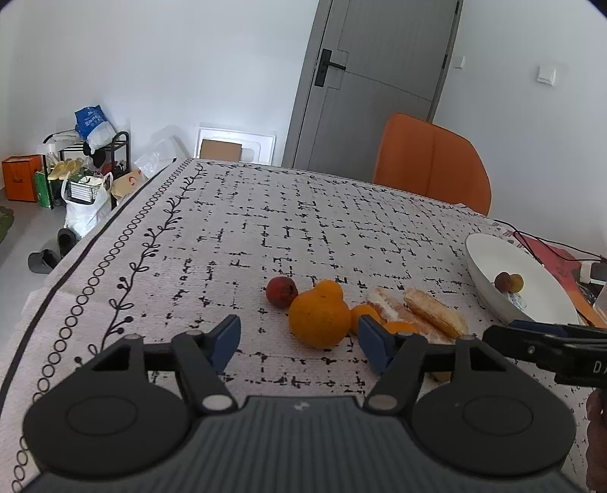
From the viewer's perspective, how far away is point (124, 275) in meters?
0.20

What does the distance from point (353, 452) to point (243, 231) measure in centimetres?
26.0

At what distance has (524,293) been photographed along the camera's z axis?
0.30 metres

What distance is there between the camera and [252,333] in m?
0.19

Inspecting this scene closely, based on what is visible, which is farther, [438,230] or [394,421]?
[438,230]

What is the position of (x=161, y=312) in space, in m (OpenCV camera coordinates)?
(-0.099, 0.042, 0.179)

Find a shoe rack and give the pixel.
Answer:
[87,167]

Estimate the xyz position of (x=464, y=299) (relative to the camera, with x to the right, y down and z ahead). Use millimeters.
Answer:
(179, 51, 271)

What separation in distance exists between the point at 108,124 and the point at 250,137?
912mm

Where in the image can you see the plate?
(489,254)

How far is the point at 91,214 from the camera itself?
1187 mm

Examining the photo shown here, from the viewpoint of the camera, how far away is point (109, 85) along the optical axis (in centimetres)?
120.9

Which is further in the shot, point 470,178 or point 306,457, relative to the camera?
point 470,178

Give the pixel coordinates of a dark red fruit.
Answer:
[282, 292]

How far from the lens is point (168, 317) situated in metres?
0.18

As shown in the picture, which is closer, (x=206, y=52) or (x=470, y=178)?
(x=470, y=178)

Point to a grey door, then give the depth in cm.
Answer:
(372, 76), 138.4 cm

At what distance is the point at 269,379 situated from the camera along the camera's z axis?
0.16 meters

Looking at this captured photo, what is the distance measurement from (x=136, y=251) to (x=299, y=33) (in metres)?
1.58

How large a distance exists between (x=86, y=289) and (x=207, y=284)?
102 millimetres

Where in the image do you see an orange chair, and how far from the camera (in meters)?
[433,162], 0.795 meters

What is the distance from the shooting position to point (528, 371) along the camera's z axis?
194 millimetres

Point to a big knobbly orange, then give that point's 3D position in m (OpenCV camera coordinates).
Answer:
(320, 315), at (0.012, 0.039, 0.176)
